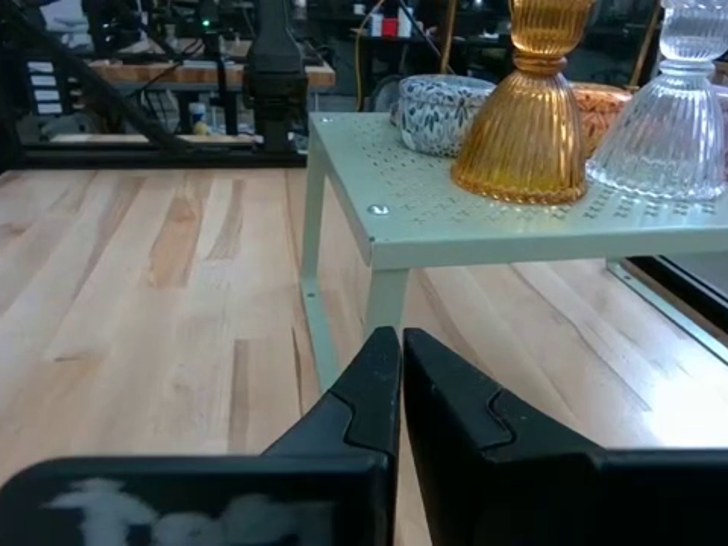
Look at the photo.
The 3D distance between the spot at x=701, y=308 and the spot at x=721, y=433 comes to 16.3 centimetres.
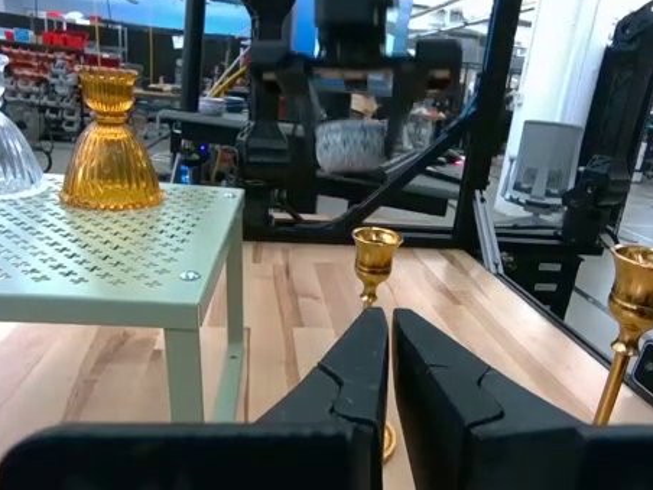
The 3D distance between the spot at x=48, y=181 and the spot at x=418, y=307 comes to 39.6 centimetres.
